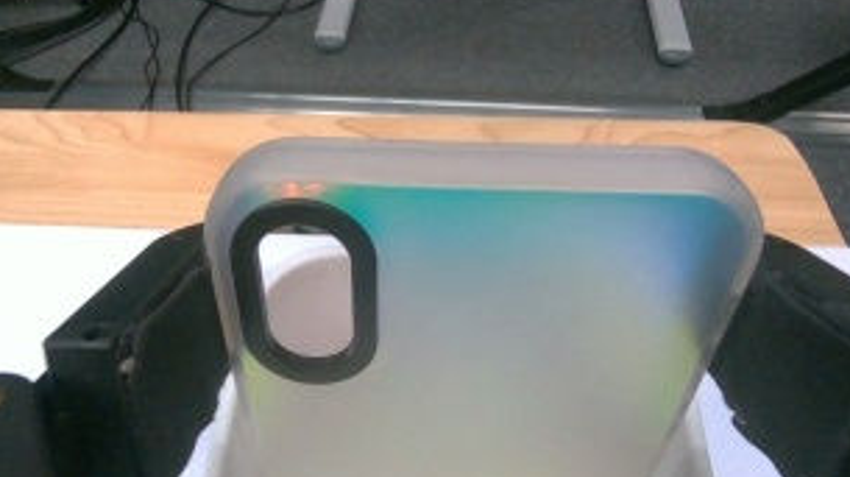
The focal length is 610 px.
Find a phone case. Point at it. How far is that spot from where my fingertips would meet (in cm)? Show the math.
Where the fingertips would meet: pixel (450, 260), depth ~ 11.2 cm
Phone case: pixel (458, 436), depth ~ 9.0 cm
Ahead = object depth - fingertip depth = 9.0 - 11.2 = -2.2 cm
Right of the fingertips ~ -0.1 cm
Down from the fingertips ~ 2.5 cm
Distance = sqrt(ahead**2 + right**2 + down**2) = sqrt((-2.2)**2 + (-0.1)**2 + 2.5**2) = 3.3 cm
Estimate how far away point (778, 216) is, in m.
0.296
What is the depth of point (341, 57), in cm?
134.4
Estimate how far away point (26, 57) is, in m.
1.385
